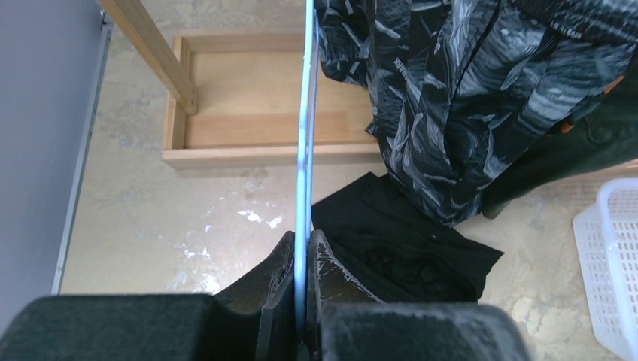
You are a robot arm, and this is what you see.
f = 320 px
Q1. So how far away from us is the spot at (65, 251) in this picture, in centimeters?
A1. 51.0 cm.

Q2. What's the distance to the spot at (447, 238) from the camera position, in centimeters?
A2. About 49.9 cm from the camera.

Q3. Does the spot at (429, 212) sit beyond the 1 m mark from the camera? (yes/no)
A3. No.

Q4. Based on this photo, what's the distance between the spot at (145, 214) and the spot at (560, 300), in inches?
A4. Roughly 26.4 in.

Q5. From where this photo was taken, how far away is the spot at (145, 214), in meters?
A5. Somewhere near 0.521 m.

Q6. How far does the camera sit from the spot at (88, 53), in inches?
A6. About 23.5 in.

